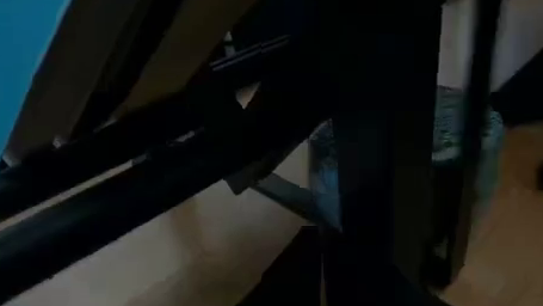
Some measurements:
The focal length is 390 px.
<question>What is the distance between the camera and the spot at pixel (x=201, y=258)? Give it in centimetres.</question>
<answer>It's about 15 centimetres away.</answer>
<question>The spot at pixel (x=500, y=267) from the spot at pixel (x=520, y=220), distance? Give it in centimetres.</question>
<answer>Best guess: 3 centimetres.</answer>
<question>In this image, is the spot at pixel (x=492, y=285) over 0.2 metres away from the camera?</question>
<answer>no</answer>
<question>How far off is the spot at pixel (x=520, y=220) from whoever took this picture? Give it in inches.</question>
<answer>The depth is 6 inches.</answer>
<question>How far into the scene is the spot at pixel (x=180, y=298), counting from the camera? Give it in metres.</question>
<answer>I'd say 0.14 metres.</answer>
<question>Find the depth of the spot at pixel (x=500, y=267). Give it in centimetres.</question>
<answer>The spot at pixel (x=500, y=267) sits about 13 centimetres away.</answer>
